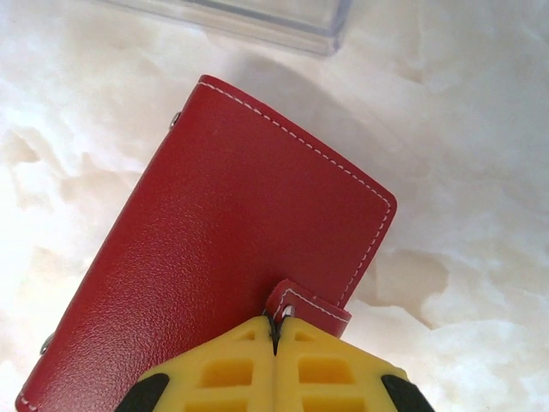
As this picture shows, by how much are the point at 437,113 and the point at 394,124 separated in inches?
0.67

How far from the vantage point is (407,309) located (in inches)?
5.18

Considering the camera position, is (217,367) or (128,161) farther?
(128,161)

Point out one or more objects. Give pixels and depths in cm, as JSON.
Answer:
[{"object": "desk", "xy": [455, 154], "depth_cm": 12.6}]

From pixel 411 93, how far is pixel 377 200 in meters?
0.046

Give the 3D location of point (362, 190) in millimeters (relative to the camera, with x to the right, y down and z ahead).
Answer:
(28, -6, 107)

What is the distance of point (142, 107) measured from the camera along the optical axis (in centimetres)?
12.2

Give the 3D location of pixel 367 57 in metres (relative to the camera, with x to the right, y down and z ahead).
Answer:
(0.034, -0.055, 0.122)

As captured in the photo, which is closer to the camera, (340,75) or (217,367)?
(217,367)

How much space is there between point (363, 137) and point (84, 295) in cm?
10.5

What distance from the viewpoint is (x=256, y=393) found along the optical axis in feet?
0.190

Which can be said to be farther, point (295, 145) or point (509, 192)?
point (509, 192)

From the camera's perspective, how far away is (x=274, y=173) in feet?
0.329

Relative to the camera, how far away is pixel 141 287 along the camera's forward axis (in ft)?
0.310

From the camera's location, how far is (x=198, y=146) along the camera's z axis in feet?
0.320

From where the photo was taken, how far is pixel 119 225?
98 mm

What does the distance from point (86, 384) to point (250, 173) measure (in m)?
0.075

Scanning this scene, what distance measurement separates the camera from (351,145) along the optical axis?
0.410 ft
